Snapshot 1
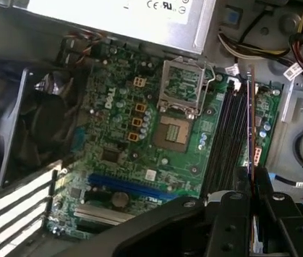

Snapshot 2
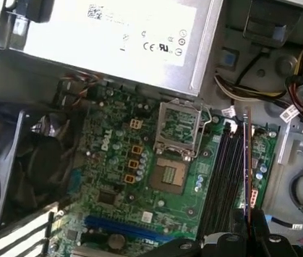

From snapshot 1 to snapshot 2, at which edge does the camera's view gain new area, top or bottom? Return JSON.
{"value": "top"}
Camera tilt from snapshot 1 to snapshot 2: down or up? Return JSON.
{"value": "up"}
